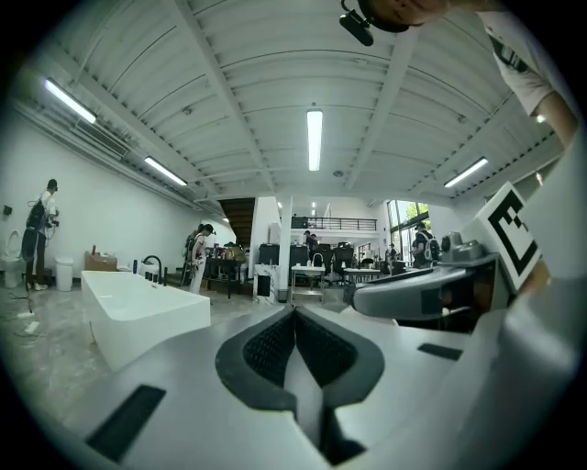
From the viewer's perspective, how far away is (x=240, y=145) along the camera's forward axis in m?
2.39

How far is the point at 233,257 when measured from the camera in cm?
360.7

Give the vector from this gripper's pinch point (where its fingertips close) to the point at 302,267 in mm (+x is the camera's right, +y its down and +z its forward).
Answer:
(183, 727, 3259)

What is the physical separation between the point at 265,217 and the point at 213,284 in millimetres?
2834

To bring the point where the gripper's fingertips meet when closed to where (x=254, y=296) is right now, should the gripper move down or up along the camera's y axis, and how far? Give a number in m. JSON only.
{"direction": "down", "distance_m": 1.365}

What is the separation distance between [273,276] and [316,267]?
1094mm

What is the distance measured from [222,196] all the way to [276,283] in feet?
10.70

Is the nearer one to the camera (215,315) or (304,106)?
(304,106)

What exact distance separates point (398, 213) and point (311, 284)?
5.07 m

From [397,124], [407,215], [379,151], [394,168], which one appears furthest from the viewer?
[407,215]

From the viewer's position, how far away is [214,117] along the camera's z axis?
1685 mm

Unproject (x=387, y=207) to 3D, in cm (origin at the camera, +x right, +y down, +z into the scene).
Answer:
(414.9, -130.1, 544.2)

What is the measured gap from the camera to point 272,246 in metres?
3.91

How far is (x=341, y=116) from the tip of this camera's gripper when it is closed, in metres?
2.56

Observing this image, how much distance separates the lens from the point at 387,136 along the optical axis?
1856 mm

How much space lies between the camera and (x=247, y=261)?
4244 millimetres

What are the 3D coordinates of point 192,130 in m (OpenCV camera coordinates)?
(-1.904, -1.964, 1.852)

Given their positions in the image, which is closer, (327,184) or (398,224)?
(327,184)

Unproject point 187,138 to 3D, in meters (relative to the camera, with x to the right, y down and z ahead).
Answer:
(-2.126, -1.953, 2.001)

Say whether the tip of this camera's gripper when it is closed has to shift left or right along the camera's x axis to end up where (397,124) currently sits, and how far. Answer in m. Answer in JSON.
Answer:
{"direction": "right", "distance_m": 1.665}

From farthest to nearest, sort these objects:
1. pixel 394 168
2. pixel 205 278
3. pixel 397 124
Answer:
pixel 205 278 → pixel 394 168 → pixel 397 124

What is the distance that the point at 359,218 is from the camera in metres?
5.55

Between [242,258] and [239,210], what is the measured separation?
1926 millimetres

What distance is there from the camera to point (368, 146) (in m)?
1.99

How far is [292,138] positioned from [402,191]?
3.53m

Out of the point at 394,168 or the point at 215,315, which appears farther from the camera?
the point at 394,168

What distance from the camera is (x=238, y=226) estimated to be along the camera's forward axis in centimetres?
551.6
